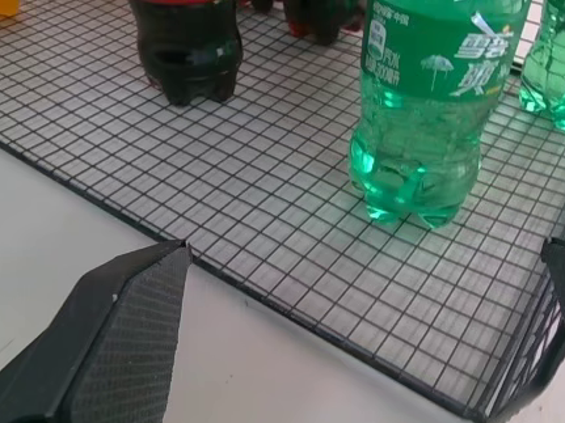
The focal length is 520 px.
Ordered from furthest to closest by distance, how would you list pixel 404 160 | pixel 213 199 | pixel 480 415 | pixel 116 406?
pixel 213 199 > pixel 404 160 > pixel 480 415 > pixel 116 406

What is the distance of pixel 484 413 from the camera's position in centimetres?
18.7

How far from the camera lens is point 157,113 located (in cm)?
33.3

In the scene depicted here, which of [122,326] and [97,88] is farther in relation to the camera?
[97,88]

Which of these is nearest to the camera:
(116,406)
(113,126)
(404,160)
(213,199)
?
(116,406)

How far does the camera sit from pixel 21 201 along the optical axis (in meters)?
0.27

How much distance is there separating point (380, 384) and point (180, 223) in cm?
12.4

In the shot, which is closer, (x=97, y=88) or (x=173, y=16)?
(x=173, y=16)

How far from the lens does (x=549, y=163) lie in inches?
11.78

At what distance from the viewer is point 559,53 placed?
290mm

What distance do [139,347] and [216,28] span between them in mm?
252

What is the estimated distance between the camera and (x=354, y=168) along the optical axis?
251mm

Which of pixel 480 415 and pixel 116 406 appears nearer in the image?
pixel 116 406

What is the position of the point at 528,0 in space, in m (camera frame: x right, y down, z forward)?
(0.094, -0.081, 0.191)

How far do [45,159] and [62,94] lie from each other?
0.07 meters

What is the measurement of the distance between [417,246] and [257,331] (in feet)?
0.30

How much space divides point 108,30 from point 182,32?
15.1 centimetres

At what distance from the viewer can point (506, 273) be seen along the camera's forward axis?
0.24m

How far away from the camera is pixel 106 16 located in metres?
0.43

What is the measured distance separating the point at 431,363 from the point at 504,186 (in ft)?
0.42

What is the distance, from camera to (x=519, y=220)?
0.867 ft

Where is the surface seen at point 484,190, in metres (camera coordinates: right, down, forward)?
(0.114, -0.012, 0.283)

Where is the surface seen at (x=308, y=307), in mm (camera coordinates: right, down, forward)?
(12, 42, 225)
